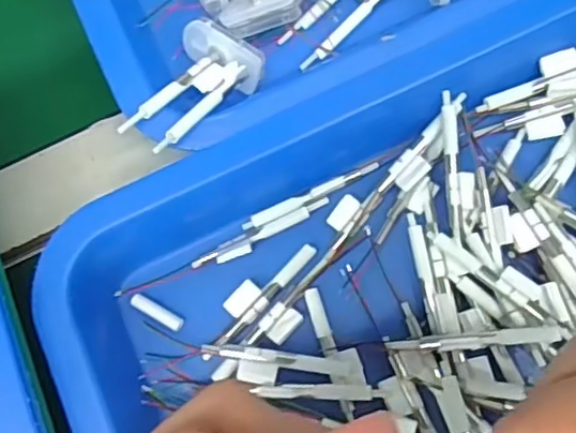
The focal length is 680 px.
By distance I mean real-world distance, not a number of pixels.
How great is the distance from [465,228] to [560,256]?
0.04 meters

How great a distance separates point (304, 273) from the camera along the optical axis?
0.882 ft

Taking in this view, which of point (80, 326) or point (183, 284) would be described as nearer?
point (80, 326)

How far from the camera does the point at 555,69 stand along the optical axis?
0.899 feet

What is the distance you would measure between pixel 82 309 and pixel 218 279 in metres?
0.05

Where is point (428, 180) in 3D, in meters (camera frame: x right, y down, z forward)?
(0.055, -0.014, 0.268)

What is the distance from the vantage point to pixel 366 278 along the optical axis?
0.27m

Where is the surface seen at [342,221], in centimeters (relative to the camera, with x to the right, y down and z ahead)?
(2.2, 0.2, 27.3)

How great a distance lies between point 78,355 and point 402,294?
0.12m

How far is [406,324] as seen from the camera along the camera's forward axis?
0.26 meters

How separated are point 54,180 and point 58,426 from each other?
0.10 meters

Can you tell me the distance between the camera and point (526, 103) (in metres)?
0.28

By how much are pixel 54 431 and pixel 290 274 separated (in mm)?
102

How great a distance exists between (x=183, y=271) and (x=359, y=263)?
0.231 feet

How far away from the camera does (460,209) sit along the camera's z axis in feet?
0.86

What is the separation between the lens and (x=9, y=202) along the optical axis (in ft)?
0.94

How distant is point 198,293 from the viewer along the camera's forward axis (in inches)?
10.67

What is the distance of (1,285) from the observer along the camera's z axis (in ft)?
0.79

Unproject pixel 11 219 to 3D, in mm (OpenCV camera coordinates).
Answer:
(-118, 1, 287)

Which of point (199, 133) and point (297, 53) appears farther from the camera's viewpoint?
point (297, 53)
